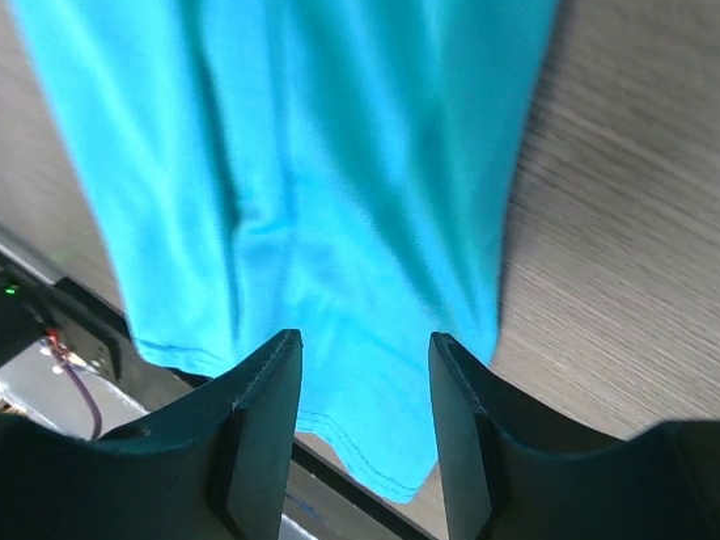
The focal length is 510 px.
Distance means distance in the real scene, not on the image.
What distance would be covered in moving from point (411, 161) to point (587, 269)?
64 millimetres

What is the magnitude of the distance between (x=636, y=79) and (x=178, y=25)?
0.454ft

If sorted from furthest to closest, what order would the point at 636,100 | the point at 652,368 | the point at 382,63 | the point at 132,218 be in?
the point at 132,218 → the point at 652,368 → the point at 382,63 → the point at 636,100

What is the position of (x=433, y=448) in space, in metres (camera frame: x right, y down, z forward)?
(0.037, 0.088, 0.251)

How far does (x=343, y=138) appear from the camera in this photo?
0.165 meters

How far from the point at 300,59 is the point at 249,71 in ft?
0.071

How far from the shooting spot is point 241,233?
217mm

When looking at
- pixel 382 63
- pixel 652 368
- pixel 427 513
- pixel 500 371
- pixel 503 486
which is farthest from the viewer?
pixel 427 513

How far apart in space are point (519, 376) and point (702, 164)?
106 millimetres

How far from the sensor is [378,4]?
137mm

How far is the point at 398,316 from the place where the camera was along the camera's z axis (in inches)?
8.05

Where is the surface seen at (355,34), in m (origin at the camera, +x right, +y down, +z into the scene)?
(-0.001, -0.066, 0.145)

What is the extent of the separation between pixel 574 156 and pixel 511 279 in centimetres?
5.0

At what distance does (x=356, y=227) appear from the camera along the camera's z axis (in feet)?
0.607

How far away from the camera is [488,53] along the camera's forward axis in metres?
0.132

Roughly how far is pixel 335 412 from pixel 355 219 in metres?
0.133

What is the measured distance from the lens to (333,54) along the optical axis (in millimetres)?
152

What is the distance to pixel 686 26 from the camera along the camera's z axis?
0.361 feet

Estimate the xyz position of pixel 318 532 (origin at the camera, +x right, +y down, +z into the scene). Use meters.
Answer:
(-0.035, 0.226, 0.436)

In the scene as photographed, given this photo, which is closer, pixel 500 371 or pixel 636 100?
pixel 636 100

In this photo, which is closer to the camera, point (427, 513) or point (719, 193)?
point (719, 193)

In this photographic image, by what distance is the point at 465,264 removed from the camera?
0.577 feet

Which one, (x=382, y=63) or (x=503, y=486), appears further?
(x=382, y=63)
